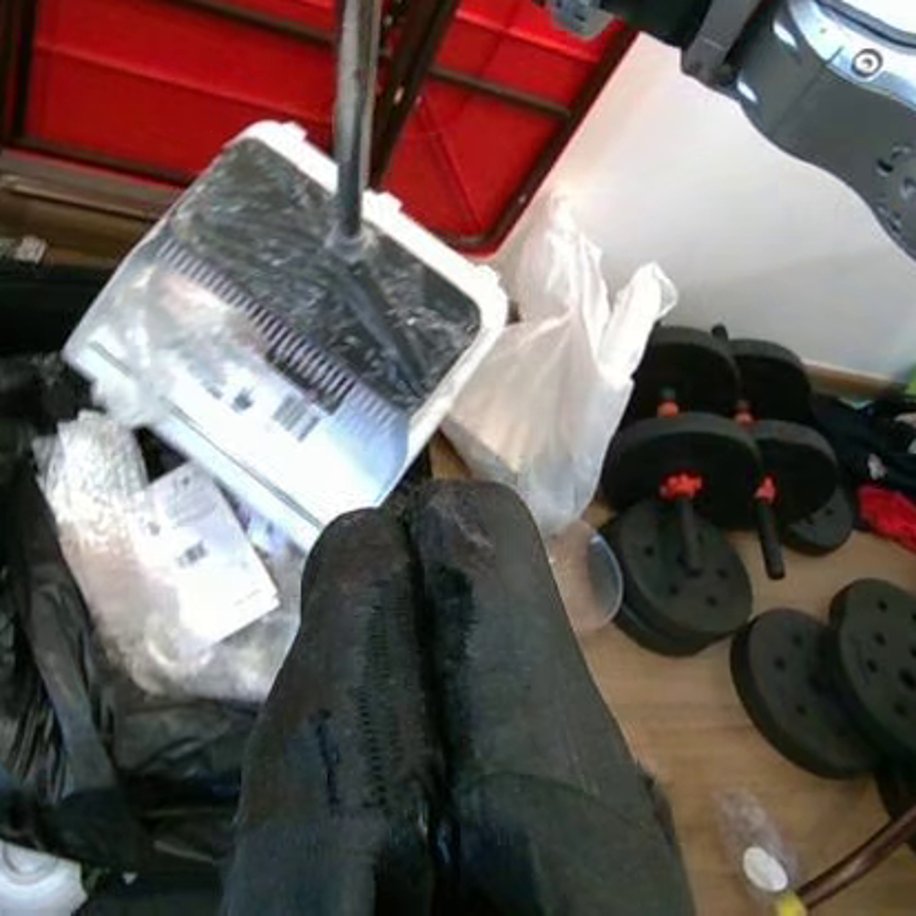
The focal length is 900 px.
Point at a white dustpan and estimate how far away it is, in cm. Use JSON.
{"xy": [286, 330], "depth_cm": 65.6}
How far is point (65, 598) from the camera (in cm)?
66.9
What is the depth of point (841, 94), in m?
0.220
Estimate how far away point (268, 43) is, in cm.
90.8
